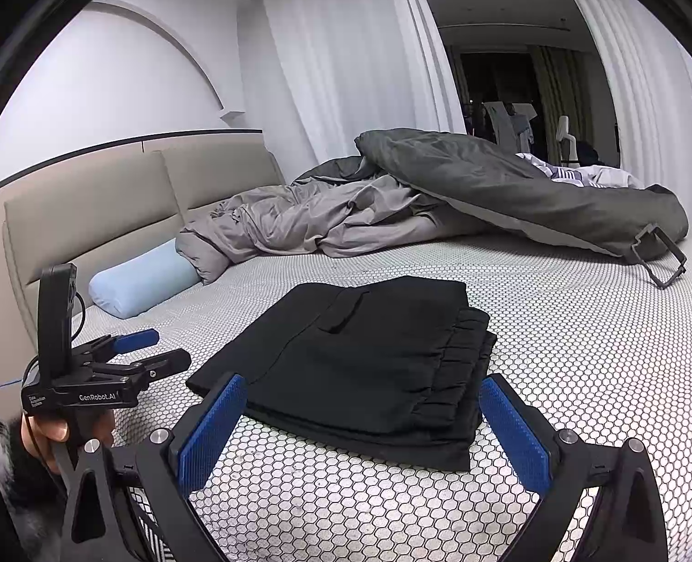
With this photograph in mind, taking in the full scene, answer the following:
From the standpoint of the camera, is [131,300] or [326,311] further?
[131,300]

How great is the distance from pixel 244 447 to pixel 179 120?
5.789 ft

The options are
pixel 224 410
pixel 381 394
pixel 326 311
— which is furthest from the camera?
pixel 326 311

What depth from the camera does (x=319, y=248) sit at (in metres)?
0.790

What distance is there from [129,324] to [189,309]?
0.662 ft

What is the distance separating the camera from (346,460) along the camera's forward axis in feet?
0.601

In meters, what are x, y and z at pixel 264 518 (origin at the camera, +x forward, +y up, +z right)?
(0.140, -0.166, -0.060)

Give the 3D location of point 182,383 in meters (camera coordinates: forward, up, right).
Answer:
(0.313, -0.134, -0.220)

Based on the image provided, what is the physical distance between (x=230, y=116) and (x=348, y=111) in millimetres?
830

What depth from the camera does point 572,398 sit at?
16.9cm

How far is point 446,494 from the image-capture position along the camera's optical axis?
0.136 meters

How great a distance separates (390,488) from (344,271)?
0.498 m

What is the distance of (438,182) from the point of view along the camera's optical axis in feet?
1.933

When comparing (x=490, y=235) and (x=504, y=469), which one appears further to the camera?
(x=490, y=235)

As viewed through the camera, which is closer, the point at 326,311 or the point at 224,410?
the point at 224,410

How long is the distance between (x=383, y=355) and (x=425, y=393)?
0.059 m

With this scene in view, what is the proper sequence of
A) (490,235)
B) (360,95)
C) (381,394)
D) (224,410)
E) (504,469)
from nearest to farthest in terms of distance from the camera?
(224,410) < (504,469) < (381,394) < (490,235) < (360,95)

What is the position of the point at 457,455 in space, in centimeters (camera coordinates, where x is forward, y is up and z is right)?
(15.5, -11.9, 7.6)

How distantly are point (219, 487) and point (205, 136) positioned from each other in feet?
5.807

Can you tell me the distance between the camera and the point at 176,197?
119.6cm

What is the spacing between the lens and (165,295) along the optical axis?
744 millimetres

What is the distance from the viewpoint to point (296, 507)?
0.484 ft

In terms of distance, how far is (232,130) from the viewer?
1577mm
